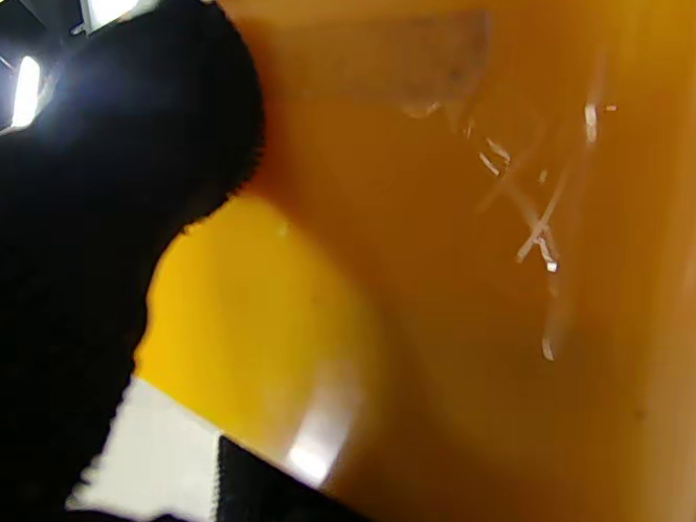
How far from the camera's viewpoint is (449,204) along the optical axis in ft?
0.22

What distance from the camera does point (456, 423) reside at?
6.9 centimetres

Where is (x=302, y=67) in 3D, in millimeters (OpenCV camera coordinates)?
(-6, -26, 79)

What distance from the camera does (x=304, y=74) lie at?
0.258 ft

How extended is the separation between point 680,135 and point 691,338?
21 millimetres

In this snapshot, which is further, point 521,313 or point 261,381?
point 261,381

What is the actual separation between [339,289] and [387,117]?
0.080 feet

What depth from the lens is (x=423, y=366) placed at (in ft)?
0.24

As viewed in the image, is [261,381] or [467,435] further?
[261,381]

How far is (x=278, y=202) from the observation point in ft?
0.28

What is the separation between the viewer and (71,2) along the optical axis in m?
4.05

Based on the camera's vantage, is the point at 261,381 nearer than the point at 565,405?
No

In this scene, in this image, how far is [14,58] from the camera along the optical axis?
3400mm

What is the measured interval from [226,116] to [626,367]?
0.06m

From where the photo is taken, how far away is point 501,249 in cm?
6.3

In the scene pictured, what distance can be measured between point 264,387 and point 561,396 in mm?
51

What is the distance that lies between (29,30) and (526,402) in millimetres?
4217

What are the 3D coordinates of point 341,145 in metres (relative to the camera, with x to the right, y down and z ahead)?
(-0.001, -0.015, 0.076)

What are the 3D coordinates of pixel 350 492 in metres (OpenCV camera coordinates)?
(0.001, 0.034, 0.085)

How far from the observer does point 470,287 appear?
0.217 feet
